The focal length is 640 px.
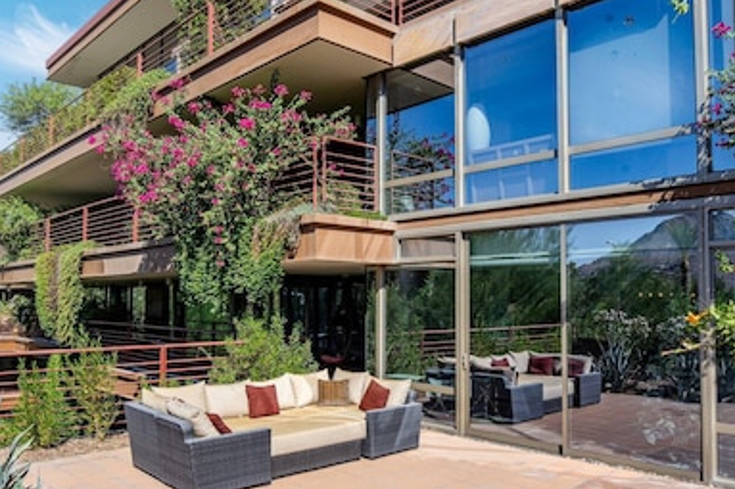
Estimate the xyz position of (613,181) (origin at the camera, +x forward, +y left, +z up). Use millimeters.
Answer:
(7702, -2977, 769)

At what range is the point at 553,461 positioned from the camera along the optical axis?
7.83m

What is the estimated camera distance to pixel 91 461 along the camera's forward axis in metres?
7.90

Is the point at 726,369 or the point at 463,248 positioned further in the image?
the point at 463,248

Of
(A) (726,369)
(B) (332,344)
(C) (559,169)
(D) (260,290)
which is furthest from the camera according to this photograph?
(B) (332,344)

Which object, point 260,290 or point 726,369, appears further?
point 260,290

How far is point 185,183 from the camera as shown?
10.0 meters

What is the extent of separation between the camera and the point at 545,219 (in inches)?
324

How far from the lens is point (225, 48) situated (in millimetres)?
11202

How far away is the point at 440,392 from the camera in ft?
31.2

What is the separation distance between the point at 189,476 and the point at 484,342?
4.54 m

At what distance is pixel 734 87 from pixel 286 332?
30.9 feet

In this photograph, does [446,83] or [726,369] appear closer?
[726,369]

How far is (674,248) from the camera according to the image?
7.15 meters

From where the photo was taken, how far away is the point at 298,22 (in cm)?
976

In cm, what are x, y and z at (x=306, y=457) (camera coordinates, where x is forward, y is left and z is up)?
(716, 69, -239)

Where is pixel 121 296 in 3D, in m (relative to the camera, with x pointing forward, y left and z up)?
(20.28, 7.83, -1.65)

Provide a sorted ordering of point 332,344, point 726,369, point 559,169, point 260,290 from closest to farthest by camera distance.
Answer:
point 726,369 → point 559,169 → point 260,290 → point 332,344

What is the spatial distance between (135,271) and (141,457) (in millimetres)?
6830

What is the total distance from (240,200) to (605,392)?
5825 millimetres

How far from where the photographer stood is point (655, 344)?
7.39m

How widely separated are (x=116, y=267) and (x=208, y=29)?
18.9 ft

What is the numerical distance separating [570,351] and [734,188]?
8.92 ft
